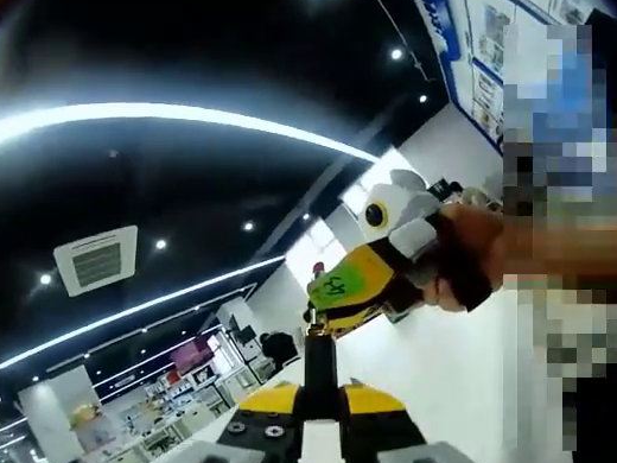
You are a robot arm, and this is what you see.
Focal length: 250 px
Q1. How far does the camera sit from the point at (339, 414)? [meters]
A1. ~0.083 meters

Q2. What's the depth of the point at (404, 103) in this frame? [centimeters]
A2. ~346.9 centimeters

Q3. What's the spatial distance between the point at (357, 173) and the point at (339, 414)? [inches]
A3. ~196.9 inches

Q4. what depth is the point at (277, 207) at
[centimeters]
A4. ~422.7 centimeters

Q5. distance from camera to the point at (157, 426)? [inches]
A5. ~74.5 inches

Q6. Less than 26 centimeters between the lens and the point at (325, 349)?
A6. yes

